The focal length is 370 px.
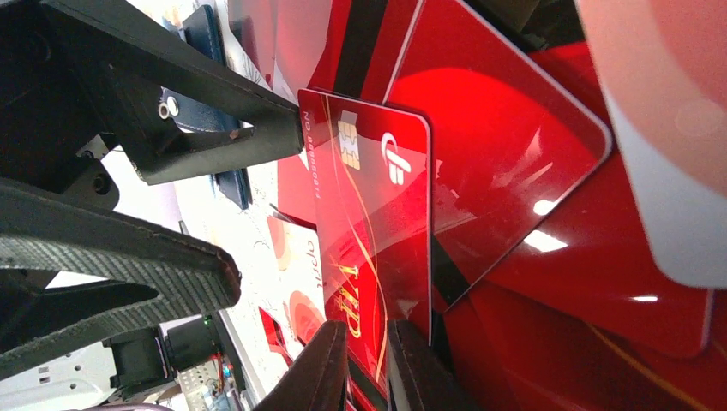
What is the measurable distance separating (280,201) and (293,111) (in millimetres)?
58

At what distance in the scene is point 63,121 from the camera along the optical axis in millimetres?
115

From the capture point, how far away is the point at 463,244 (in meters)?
0.069

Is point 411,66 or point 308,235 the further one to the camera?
point 308,235

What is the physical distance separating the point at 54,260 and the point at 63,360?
0.438 metres

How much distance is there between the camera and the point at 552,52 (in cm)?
4.6

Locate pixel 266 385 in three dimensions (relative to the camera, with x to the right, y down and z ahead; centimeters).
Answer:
(-9.0, 16.0, 33.2)

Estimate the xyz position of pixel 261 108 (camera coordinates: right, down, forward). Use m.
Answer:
(-0.030, -0.029, 0.106)

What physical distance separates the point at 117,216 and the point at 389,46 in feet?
0.201

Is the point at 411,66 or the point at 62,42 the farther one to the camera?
the point at 62,42

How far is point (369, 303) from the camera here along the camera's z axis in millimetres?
106

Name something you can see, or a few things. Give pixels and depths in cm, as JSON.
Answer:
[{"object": "VIP card", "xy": [377, 197], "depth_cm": 8.8}]

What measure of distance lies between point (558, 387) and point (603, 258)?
0.026 meters

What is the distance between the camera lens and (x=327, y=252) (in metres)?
0.124

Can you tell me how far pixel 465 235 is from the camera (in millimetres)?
67

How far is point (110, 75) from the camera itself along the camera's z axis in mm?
109

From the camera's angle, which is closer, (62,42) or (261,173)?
(62,42)

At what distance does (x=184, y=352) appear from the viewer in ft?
1.576
